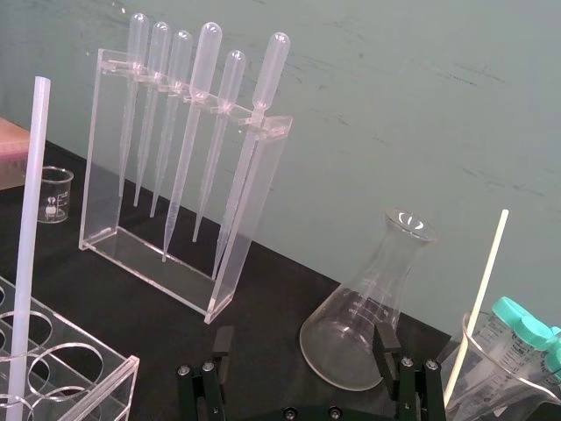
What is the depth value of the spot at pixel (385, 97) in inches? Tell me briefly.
Depth: 23.3 inches.
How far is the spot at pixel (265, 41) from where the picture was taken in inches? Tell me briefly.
Depth: 24.7 inches.
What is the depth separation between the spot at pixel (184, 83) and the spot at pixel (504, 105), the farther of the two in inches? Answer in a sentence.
The spot at pixel (504, 105) is 10.8 inches farther back.
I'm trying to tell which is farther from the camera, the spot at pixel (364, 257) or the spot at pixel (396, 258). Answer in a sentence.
I think the spot at pixel (364, 257).
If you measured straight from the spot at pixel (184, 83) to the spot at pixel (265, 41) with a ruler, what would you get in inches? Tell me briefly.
~16.7 inches
